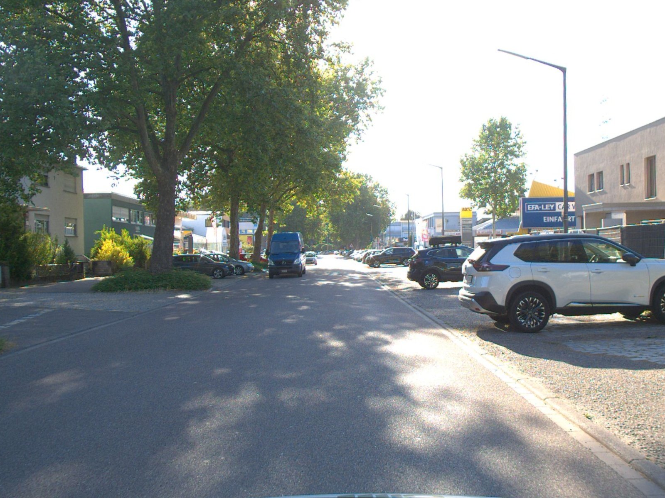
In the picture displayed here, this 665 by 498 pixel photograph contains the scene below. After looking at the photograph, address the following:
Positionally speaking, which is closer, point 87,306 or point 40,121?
point 87,306

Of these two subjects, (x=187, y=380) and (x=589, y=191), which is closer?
(x=187, y=380)

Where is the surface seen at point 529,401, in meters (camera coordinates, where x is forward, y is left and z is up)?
(6.40, -1.89, -1.40)

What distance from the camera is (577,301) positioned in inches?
475

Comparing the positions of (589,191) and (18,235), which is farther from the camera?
(589,191)

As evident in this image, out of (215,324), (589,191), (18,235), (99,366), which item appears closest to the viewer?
(99,366)

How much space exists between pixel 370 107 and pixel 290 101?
24.4m

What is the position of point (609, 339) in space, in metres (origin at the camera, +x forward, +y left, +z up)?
(10.13, -4.23, -1.32)

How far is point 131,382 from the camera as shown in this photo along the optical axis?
281 inches

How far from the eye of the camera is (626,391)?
6484 millimetres

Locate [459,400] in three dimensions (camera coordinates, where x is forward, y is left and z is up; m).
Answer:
(6.29, -1.20, -1.37)

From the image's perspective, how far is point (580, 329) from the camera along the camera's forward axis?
11.5 meters

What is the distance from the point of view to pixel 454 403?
6.23 meters

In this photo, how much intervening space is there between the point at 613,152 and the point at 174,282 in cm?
2934

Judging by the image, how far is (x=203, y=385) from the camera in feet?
23.0

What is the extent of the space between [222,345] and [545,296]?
232 inches

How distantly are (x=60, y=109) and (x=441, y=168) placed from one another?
41.3 metres

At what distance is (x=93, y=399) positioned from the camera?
21.3 ft

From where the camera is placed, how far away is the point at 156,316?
622 inches

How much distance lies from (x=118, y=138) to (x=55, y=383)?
2310 centimetres

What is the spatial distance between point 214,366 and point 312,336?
317 centimetres

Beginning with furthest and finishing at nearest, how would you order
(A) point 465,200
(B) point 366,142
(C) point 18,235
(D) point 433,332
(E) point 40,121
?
(A) point 465,200 > (B) point 366,142 > (C) point 18,235 > (E) point 40,121 > (D) point 433,332

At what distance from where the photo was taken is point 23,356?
9637mm
